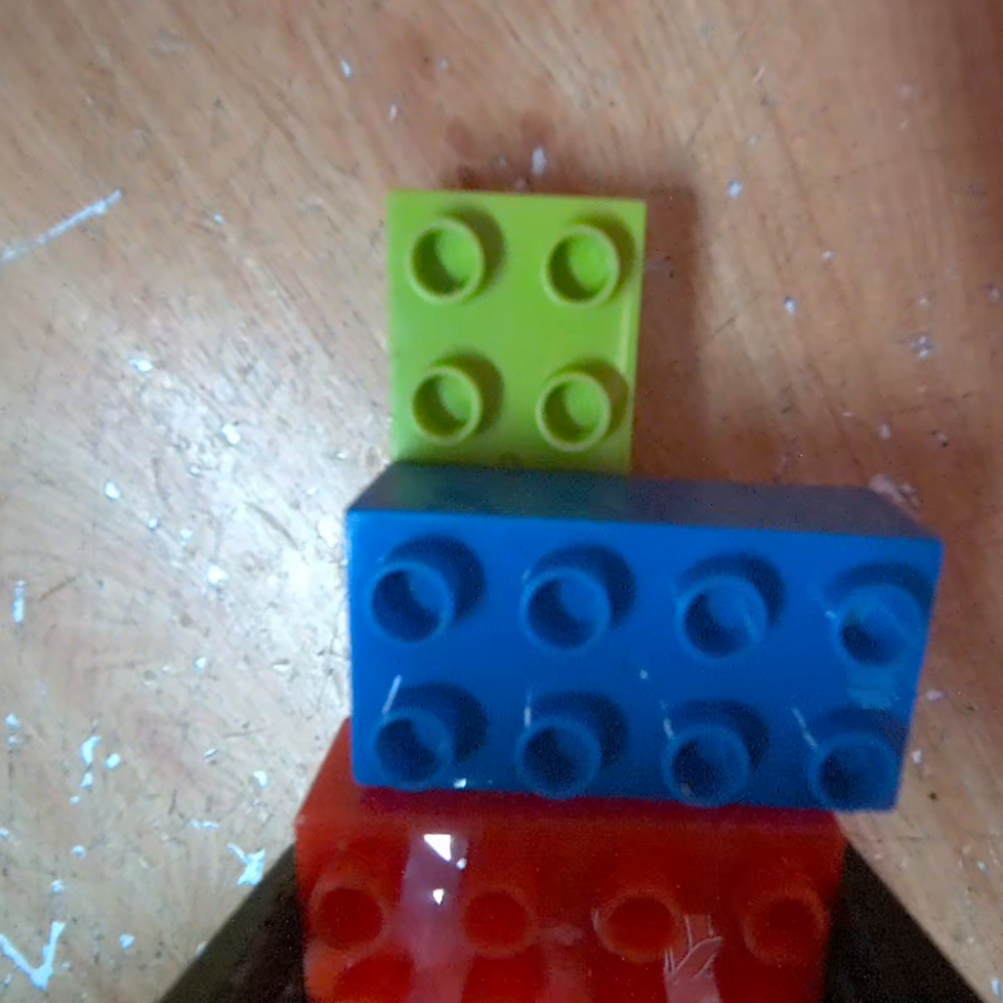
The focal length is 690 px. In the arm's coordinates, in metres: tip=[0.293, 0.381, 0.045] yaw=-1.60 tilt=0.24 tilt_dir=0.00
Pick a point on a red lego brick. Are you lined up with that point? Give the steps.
Red lego brick: at (510, 923)
Where the gripper would land: (575, 876)
Error right in the image ≈ -0.007 m
Error up in the image ≈ 0.010 m (measured parallel to the ground, though from here the point appears below the landing spot)
Image right, in the arm's axes = (cos(yaw), sin(yaw)) = (cos(-1.60), sin(-1.60)) = (-0.029, -1.000)
Image up, in the arm's axes = (-sin(yaw), cos(yaw)) = (1.000, -0.029)
Move = error right × image right + error up × image up = -0.007 × (-0.029, -1.000) + 0.010 × (1.000, -0.029) = (0.010, 0.007) m
Goal = tip + move = (0.293, 0.381) + (0.010, 0.007) = (0.303, 0.388) m
Length of the move = √(0.010² + 0.007²) = 0.012 m
Lined up (within 0.02 m)? 0.012 < 0.02, so yes
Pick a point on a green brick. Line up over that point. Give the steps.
Green brick: at (517, 275)
Where the gripper would land: (575, 876)
Error right in the image ≈ -0.008 m
Error up in the image ≈ 0.075 m
Image right, in the arm's axes = (cos(yaw), sin(yaw)) = (cos(-1.60), sin(-1.60)) = (-0.029, -1.000)
Image up, in the arm's axes = (-sin(yaw), cos(yaw)) = (1.000, -0.029)
Move = error right × image right + error up × image up = -0.008 × (-0.029, -1.000) + 0.075 × (1.000, -0.029) = (0.075, 0.006) m
Goal = tip + move = (0.293, 0.381) + (0.075, 0.006) = (0.368, 0.387) m
Length of the move = √(0.075² + 0.006²) = 0.075 m
Lined up before the move (within 0.02 m)? 0.075 ≥ 0.02, so no
